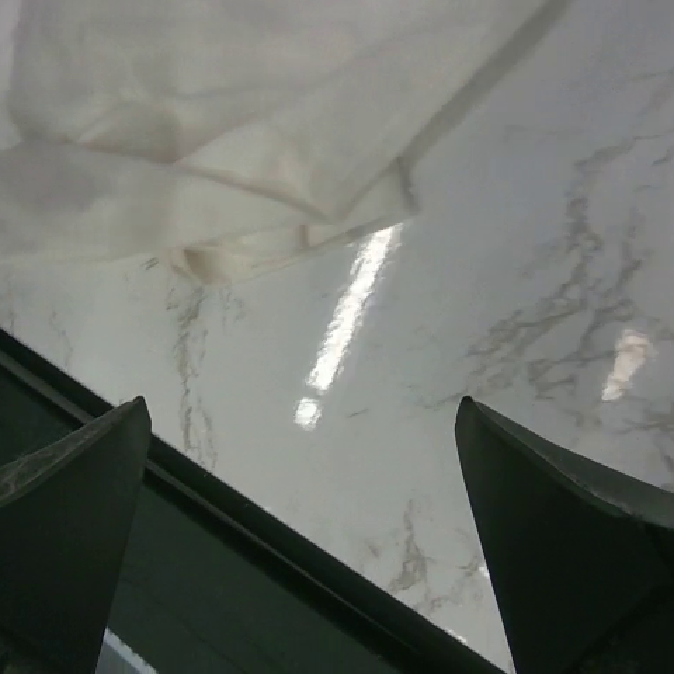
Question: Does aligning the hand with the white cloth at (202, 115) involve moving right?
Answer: no

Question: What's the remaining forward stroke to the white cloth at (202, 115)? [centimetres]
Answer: 20cm

